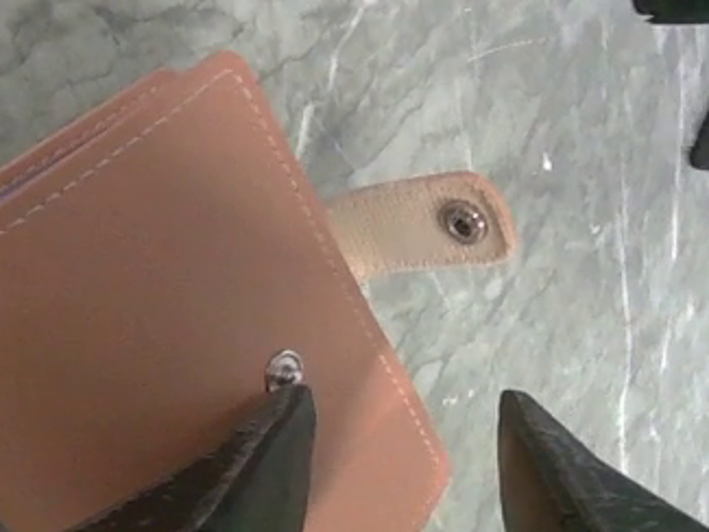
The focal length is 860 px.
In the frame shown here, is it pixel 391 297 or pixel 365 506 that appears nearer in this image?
pixel 365 506

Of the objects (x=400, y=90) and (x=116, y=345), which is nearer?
(x=116, y=345)

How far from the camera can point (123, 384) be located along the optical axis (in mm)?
136

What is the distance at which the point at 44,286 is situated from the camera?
0.418ft

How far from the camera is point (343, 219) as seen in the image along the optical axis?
180 mm

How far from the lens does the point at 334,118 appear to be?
0.201m

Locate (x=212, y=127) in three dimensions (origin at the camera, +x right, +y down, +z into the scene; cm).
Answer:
(-2.3, -2.3, 14.4)

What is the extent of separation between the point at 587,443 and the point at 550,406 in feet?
0.092

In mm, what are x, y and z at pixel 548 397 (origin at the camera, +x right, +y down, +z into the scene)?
(61, 42, 264)

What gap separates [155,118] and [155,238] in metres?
0.019

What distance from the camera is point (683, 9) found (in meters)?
0.152

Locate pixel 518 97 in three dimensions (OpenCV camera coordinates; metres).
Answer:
(0.049, -0.051, 0.256)

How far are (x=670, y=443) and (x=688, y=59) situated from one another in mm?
158

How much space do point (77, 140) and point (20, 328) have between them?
0.102ft

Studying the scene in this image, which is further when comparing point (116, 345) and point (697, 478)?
point (697, 478)

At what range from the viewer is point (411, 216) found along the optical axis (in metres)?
0.170

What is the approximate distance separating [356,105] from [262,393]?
8.3 cm

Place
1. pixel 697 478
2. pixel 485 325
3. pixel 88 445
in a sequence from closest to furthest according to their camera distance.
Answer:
1. pixel 88 445
2. pixel 485 325
3. pixel 697 478

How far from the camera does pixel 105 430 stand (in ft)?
0.440

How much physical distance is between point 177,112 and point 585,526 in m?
0.092

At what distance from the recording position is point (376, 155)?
0.691 ft

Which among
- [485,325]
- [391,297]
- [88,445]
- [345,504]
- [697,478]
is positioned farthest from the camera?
[697,478]

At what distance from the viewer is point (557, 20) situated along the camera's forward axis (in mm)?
273
